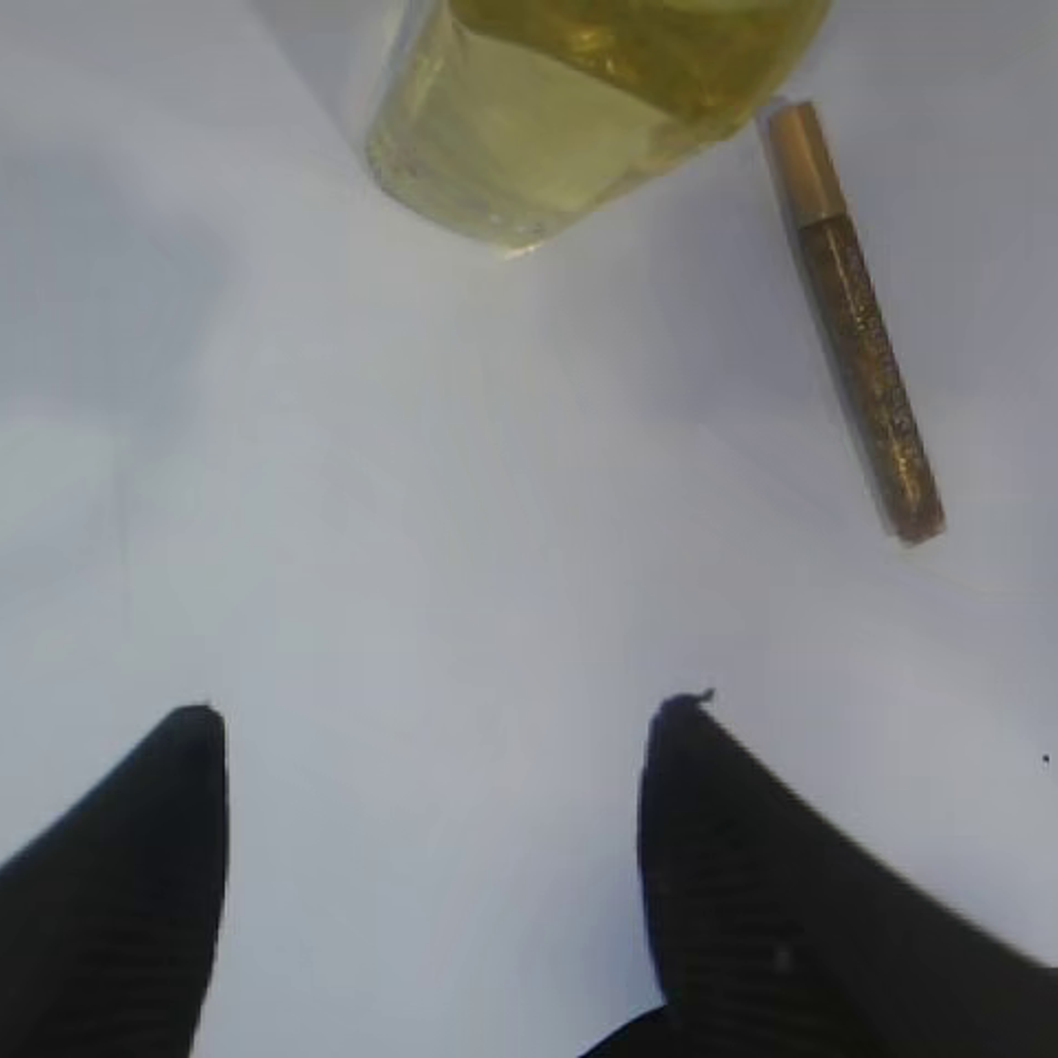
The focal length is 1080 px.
Of the bottle located at 527,111 and the gold glue stick, the one sitting further away is the gold glue stick.
Measured end to end, the gold glue stick is approximately 12.9 cm.
